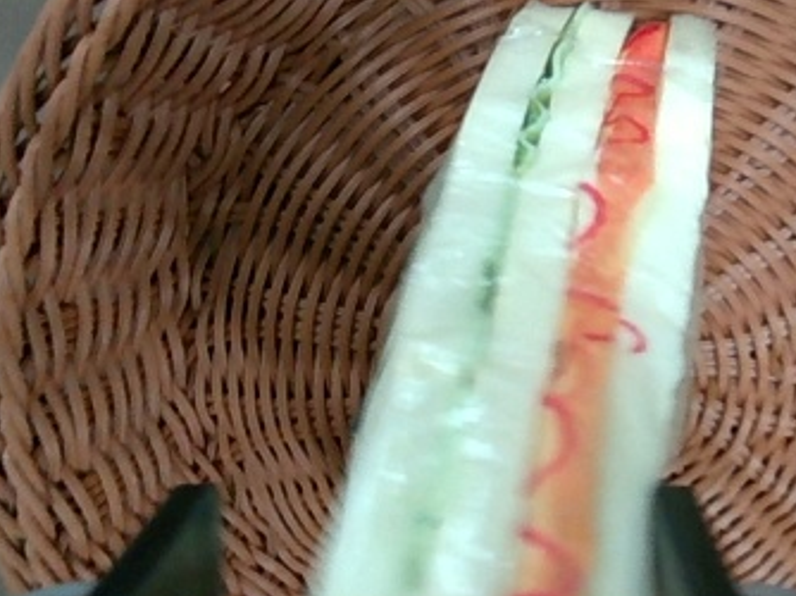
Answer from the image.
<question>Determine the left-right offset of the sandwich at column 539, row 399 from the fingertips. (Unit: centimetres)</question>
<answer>1.7 centimetres to the right or so.</answer>
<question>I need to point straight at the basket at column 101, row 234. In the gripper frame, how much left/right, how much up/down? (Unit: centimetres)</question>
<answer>Shift 8.2 centimetres to the left and 4.0 centimetres up.</answer>
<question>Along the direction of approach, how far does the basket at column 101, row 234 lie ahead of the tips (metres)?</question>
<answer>Close to 0.057 metres.</answer>
